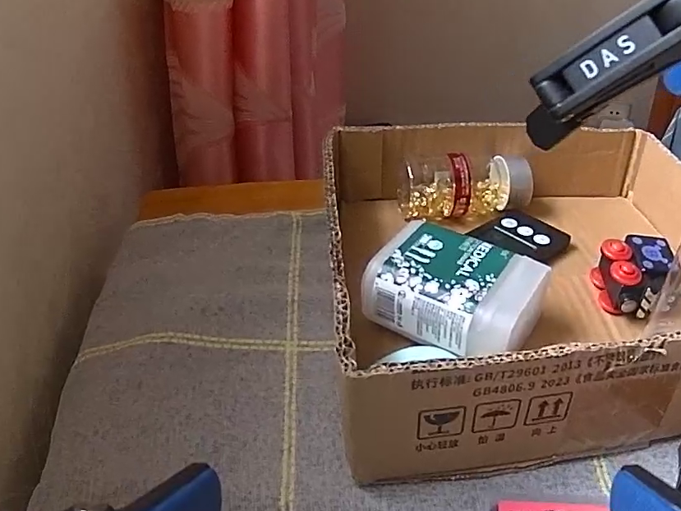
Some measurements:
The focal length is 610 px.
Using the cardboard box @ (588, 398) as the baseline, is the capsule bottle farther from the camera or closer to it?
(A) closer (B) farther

B

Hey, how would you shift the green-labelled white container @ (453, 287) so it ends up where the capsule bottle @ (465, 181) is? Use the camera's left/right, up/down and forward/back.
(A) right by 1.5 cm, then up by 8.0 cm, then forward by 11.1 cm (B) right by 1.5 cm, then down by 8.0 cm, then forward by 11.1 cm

A

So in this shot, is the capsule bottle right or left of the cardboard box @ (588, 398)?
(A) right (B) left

B

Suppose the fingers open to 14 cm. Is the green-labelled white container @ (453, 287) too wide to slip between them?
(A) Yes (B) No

B

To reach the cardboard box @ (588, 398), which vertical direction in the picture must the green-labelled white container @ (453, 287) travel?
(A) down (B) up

A

